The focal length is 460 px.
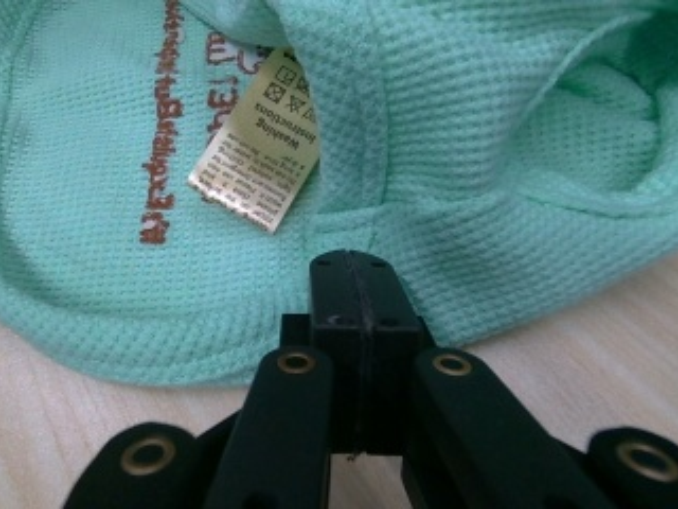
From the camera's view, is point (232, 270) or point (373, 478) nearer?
point (373, 478)

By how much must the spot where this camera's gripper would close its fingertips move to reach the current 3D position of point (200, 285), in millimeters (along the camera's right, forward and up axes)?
(-35, 4, -2)

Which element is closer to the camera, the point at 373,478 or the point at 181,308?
the point at 373,478

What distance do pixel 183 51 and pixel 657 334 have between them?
0.158 metres

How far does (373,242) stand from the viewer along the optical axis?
0.102m

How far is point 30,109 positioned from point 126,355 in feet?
0.310

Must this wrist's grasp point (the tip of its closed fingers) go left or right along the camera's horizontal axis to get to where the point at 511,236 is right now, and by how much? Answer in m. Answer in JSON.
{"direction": "right", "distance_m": 0.035}

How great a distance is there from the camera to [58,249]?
120 mm

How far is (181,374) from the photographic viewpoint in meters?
0.093

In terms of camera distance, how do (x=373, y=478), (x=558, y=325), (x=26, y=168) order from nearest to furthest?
(x=373, y=478) < (x=558, y=325) < (x=26, y=168)

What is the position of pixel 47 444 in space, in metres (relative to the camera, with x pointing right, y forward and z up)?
(-0.068, 0.102, -0.044)

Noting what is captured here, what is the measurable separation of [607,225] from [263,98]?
0.295 feet

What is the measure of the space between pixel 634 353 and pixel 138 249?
125 mm

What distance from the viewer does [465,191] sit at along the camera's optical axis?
94mm

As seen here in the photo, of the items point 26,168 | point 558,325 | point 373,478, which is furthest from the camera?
point 26,168

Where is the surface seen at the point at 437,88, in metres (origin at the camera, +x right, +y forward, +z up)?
(0.020, 0.099, 0.035)

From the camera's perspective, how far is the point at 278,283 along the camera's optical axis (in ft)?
0.317

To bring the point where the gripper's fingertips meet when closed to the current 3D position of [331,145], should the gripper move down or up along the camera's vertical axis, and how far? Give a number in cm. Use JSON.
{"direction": "up", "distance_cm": 2.9}

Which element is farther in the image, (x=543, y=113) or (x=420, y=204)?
(x=543, y=113)

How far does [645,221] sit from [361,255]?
0.186 ft

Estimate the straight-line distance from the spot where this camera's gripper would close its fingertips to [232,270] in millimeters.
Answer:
26

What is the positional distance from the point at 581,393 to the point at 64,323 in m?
0.121

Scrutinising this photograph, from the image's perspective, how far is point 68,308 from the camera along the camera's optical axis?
113mm

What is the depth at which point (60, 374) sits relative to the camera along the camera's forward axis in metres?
0.108

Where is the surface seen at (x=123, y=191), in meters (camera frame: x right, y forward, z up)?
(-0.062, 0.128, 0.018)

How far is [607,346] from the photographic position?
113 millimetres

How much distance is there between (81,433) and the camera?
0.337 ft
